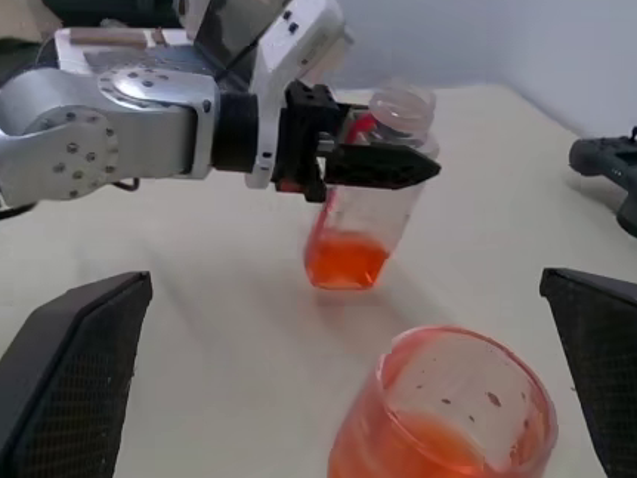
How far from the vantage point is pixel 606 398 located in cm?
8.6

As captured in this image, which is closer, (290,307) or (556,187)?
(290,307)

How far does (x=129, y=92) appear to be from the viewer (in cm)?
32.6

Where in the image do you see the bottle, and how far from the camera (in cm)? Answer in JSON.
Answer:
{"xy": [365, 197], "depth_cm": 39.4}

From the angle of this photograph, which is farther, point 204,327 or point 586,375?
point 204,327

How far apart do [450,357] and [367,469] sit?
0.168 ft

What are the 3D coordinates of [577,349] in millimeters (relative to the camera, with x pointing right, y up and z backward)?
(42, -18, -96)

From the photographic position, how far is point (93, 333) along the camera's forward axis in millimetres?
75

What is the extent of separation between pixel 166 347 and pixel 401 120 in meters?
0.217

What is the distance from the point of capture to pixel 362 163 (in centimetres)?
36.1

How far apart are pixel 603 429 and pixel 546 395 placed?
0.125 metres

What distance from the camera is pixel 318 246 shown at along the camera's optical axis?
42.4cm

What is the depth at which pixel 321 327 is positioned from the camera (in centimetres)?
43.4

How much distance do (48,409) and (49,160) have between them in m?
0.275

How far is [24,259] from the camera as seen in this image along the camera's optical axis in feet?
1.434

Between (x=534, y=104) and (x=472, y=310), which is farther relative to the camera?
(x=534, y=104)

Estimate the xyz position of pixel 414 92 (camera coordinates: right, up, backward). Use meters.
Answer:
(0.064, 0.097, -0.389)

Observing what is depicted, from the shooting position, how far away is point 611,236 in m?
0.609
